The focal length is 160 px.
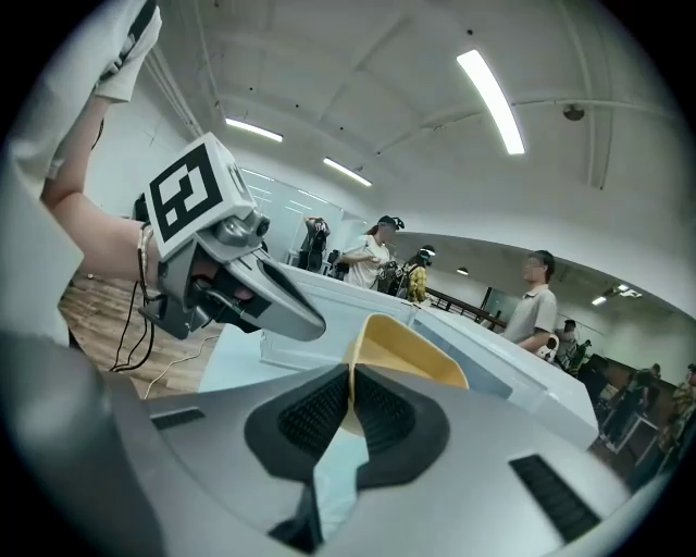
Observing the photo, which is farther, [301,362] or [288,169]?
[288,169]

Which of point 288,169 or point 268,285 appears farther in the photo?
point 288,169

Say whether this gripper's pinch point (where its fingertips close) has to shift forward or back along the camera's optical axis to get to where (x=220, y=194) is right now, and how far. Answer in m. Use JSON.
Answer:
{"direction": "back", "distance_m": 0.020}

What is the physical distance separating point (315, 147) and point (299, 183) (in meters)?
1.129

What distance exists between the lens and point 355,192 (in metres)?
4.619

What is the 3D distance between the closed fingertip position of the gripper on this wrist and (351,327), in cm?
30.0

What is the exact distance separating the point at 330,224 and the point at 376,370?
192.06 inches

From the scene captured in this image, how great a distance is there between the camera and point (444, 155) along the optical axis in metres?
2.606

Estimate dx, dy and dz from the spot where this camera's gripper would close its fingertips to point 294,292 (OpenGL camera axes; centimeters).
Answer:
(-5.5, 4.1, -6.9)

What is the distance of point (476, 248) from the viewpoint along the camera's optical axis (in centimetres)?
502.3

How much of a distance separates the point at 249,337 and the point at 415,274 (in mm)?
1711

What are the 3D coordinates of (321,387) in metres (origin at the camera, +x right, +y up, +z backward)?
(-0.015, -0.056, -0.076)

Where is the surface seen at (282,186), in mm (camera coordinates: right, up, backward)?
(-1785, 2468, -3768)

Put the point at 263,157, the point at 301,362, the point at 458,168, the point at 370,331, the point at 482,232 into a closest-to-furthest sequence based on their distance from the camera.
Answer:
the point at 370,331 < the point at 301,362 < the point at 482,232 < the point at 458,168 < the point at 263,157

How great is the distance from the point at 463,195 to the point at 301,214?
3.899 meters

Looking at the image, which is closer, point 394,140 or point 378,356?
point 378,356

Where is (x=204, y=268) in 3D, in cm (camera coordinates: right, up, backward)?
(-11.5, 1.0, -10.5)

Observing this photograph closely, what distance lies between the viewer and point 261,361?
0.370 m

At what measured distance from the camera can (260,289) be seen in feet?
0.397

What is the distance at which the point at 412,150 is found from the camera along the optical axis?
2.874 meters

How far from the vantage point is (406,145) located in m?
2.797

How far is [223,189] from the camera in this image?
0.087 m

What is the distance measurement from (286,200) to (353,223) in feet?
7.185

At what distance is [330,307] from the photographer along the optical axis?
0.376 metres

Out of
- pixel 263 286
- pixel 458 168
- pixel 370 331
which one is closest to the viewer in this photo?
pixel 263 286

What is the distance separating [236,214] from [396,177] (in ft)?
16.752

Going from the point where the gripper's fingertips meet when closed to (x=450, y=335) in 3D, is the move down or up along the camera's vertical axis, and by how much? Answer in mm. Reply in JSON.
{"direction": "down", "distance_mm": 57}
